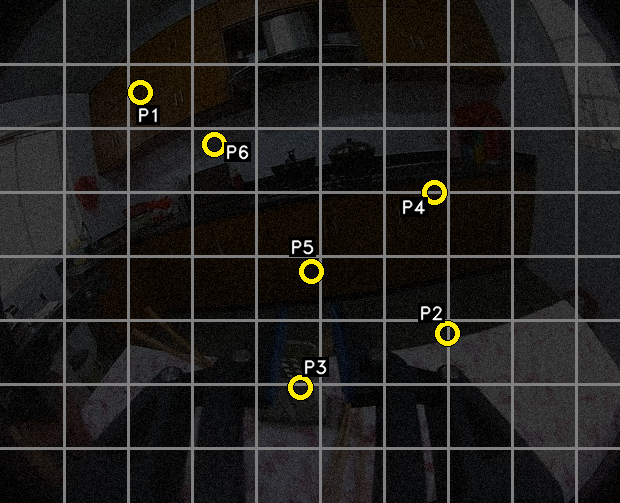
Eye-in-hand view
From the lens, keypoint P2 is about 3.6ft away.
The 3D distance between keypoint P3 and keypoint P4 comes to 4.4ft.
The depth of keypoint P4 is 4.0ft.
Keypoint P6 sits 5.8ft from the camera.
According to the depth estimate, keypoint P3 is 0.8ft from the camera.
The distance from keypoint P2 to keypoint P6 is 7.2ft.
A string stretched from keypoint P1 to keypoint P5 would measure 6.7ft.
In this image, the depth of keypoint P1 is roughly 4.1ft.
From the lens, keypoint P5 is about 5.0ft away.
